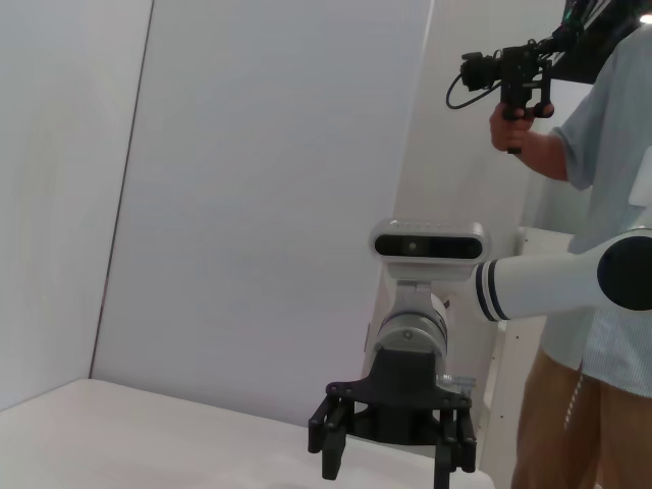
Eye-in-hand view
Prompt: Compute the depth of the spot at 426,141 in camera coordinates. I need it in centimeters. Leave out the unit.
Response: 176.5

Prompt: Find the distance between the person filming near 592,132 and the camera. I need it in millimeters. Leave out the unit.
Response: 1023

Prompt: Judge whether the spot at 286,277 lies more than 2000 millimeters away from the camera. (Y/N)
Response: N

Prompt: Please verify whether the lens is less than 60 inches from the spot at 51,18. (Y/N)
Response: Y

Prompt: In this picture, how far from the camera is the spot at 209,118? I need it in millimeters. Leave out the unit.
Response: 913

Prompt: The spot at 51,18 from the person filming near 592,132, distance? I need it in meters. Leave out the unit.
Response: 0.814

